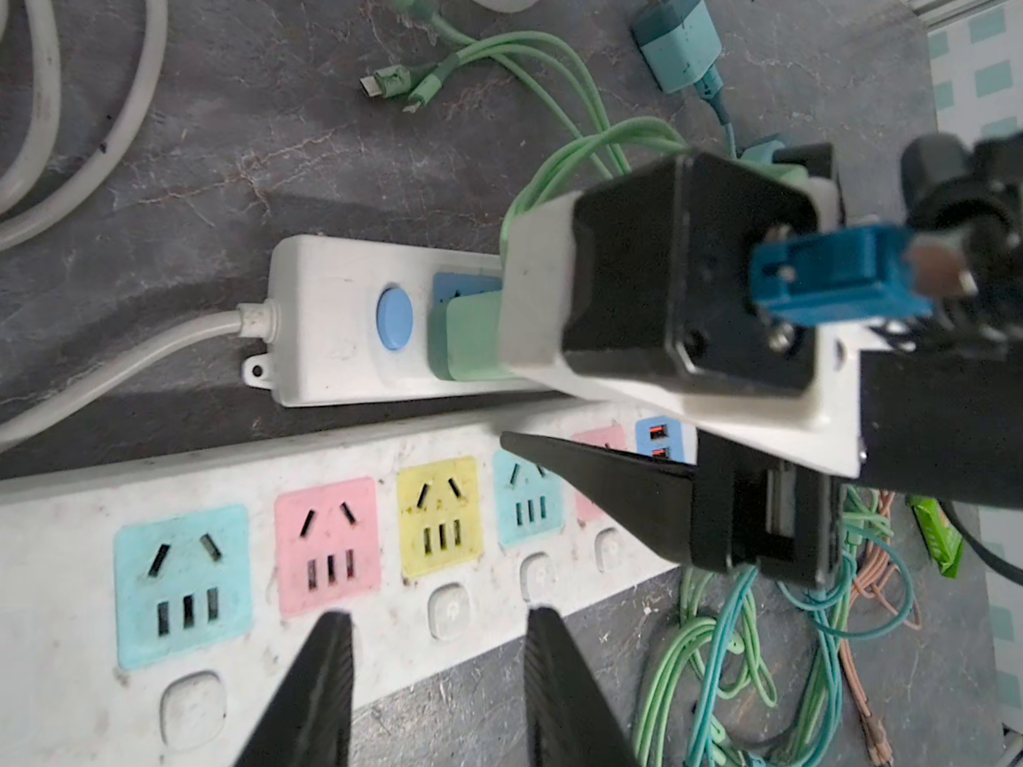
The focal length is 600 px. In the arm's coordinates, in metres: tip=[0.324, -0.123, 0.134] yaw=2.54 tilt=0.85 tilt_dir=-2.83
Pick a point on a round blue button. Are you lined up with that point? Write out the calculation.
Round blue button: at (391, 304)
Spot straight below the gripper: (252, 546)
Offset right in the image: about 0.045 m
Offset up in the image: about 0.069 m
Image right, in the arm's axes = (cos(yaw), sin(yaw)) = (cos(2.54), sin(2.54)) = (-0.824, 0.566)
Image up, in the arm's axes = (-sin(yaw), cos(yaw)) = (-0.566, -0.824)
Move = offset right * image right + offset up * image up = 0.045 * (-0.824, 0.566) + 0.069 * (-0.566, -0.824) = (-0.076, -0.031) m
Goal = tip + move = (0.324, -0.123) + (-0.076, -0.031) = (0.248, -0.154) m
Distance to move = sqrt((-0.076)^2 + (-0.031)^2) = 0.082 m
Lined up (within 0.02 m)? 0.082 >= 0.02, so no
